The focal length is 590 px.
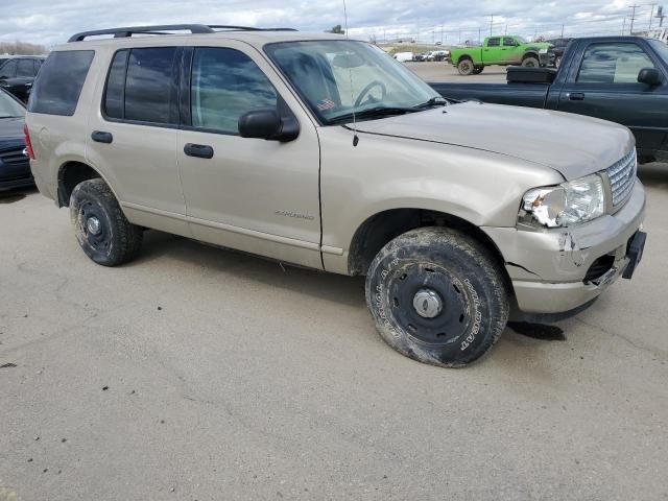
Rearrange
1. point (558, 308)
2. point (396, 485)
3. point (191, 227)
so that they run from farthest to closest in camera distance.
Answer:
point (191, 227) → point (558, 308) → point (396, 485)

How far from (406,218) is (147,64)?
2.26 meters

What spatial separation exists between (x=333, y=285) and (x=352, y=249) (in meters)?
1.05

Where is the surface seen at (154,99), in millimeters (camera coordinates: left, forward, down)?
(1277, 4188, -1076)

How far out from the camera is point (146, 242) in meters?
5.69

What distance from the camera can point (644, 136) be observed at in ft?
21.9

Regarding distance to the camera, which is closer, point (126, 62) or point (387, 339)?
point (387, 339)

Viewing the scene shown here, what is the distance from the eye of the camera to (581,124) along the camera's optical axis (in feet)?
11.9

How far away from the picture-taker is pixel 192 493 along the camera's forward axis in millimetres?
2434

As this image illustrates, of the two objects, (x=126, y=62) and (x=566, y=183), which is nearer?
(x=566, y=183)

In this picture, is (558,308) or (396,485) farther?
(558,308)

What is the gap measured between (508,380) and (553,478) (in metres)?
0.76

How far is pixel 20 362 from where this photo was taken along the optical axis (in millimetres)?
3518

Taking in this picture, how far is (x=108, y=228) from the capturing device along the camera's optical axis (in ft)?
15.9

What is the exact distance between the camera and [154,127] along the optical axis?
164 inches

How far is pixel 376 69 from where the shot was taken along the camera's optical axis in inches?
164

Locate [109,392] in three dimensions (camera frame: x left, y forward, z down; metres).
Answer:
(1.21, 3.17, 0.77)

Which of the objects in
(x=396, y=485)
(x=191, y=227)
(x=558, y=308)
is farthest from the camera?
(x=191, y=227)

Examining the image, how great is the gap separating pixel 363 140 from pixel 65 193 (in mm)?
3227

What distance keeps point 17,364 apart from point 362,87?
9.02ft

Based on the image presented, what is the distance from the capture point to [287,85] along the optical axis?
3.50 m

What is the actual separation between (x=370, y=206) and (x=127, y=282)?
95.7 inches

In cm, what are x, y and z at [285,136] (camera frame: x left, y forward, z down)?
(28, 344, -67)
